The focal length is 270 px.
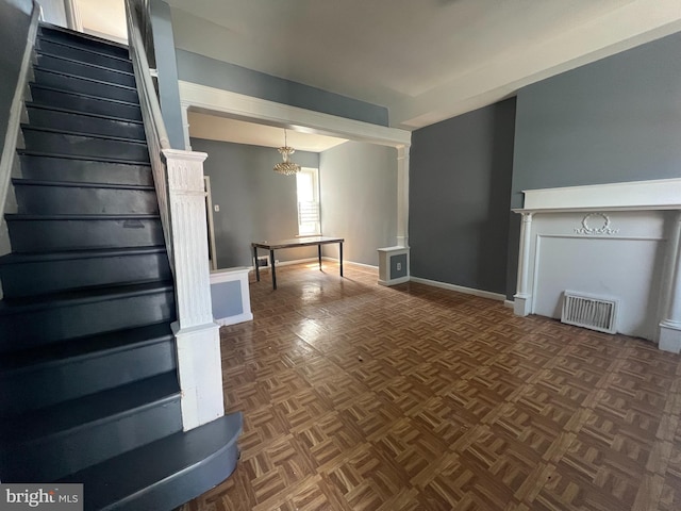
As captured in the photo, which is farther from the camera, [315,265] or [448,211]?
[315,265]

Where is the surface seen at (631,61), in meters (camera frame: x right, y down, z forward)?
(2.54, -1.70, 2.35)

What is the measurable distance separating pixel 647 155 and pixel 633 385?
194cm

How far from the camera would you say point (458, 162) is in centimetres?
395

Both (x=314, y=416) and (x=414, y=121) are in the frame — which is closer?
(x=314, y=416)

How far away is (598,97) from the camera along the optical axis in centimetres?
254

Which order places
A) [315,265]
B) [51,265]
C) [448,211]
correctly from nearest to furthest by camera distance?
1. [51,265]
2. [448,211]
3. [315,265]

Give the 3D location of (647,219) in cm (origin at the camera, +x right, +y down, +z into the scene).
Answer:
(269, -31, 235)

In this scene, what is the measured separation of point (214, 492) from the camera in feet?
3.79

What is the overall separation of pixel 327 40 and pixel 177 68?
1467mm

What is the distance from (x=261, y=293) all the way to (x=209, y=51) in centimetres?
313

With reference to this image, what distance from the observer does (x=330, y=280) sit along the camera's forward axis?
514 cm

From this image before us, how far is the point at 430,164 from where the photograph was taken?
4352 mm

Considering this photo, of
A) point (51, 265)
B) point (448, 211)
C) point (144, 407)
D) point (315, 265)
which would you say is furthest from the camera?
point (315, 265)

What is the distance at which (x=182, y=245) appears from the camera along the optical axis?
1182mm

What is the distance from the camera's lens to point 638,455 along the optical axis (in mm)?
1305

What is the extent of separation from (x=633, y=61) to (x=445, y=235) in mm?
2519

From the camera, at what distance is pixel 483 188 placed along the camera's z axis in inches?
145

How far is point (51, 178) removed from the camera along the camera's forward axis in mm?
1734

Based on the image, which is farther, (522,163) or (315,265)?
(315,265)

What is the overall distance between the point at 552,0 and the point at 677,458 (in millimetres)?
3119

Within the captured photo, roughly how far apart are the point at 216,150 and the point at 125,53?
270 cm

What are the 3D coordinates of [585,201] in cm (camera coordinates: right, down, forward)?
(242, -53, 265)
